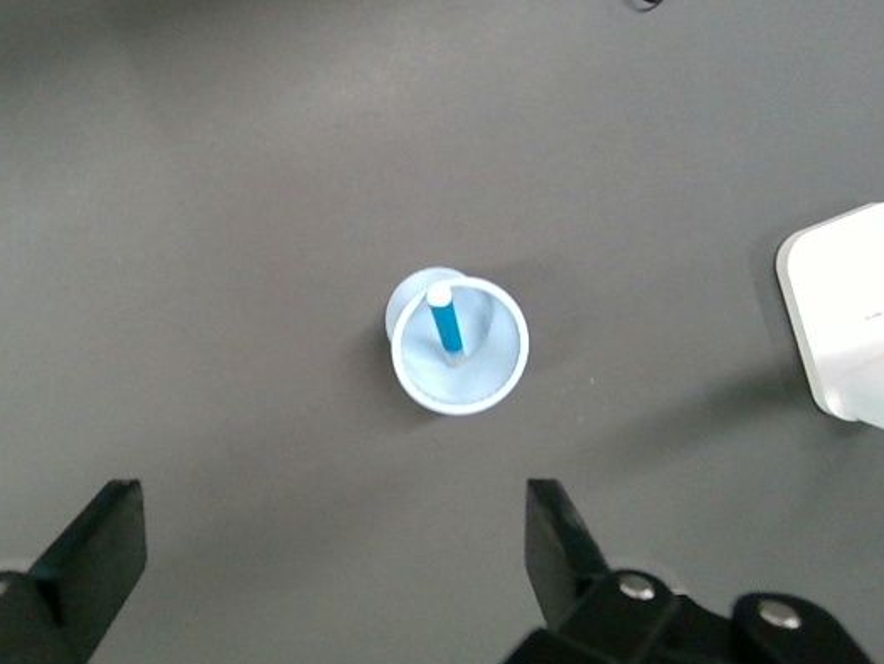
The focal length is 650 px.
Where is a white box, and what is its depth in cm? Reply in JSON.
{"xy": [849, 310], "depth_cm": 53.3}
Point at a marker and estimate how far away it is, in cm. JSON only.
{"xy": [443, 322], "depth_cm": 43.3}
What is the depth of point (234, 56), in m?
0.487
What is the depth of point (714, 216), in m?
0.531
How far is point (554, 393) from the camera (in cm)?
53.6
